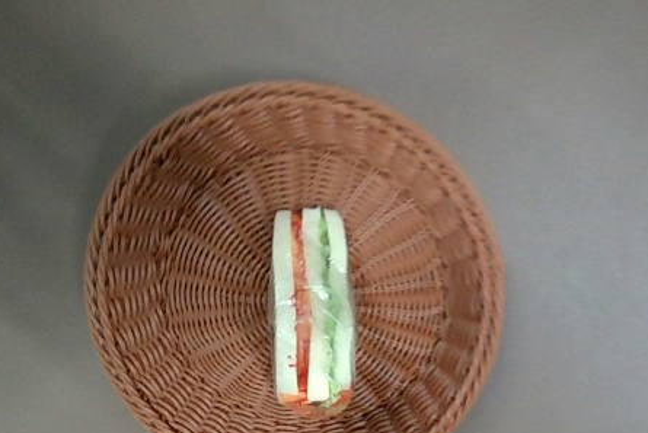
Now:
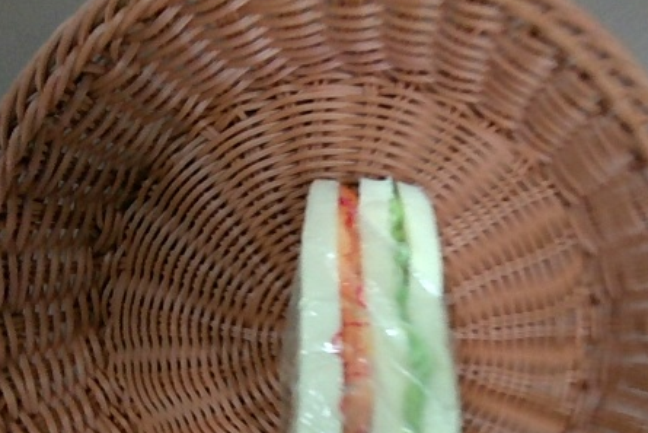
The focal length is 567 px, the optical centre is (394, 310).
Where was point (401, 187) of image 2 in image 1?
[325, 212]
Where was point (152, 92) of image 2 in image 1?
[184, 170]
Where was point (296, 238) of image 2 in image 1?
[270, 244]
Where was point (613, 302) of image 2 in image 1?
[452, 266]
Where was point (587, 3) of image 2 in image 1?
[425, 95]
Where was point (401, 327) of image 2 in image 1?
[324, 290]
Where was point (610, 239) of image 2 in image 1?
[445, 232]
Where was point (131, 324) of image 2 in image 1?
[181, 299]
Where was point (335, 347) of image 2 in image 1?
[292, 302]
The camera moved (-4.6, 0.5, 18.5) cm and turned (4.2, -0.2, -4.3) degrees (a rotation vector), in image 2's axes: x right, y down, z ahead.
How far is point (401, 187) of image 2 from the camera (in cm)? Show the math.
Same point in image 1: (325, 212)
Lens distortion: small
Corrected for the turn = (325, 212) rotated by (-4.2, 0.2, 4.3) degrees = (334, 250)
Disparity in x = 334 - 401 = -67 px
Pixels from centre = 334 - 394 = -60 px
Depth = (focal length * move right - pixels from centre * move ahead) / disparity = (567 * (-4.6) - (-60) * 18.5) / (-67) = (-2608.2 - (-1110)) / (-67) = -1498.2 / (-67) = 22.4 cm
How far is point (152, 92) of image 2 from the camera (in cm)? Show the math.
Same point in image 1: (184, 170)
Lens distortion: small
Corrected for the turn = (184, 170) rotated by (-4.2, 0.2, 4.3) degrees = (199, 199)
Disparity in y = 199 - 92 = 107 px
Pixels from centre = 199 - 310 = -111 px
Depth = (focal length * move down - pixels from centre * move ahead) / disparity = (567 * 0.5 - (-111) * 18.5) / 107 = (283.5 - (-2053.5)) / 107 = 2337 / 107 = 21.8 cm
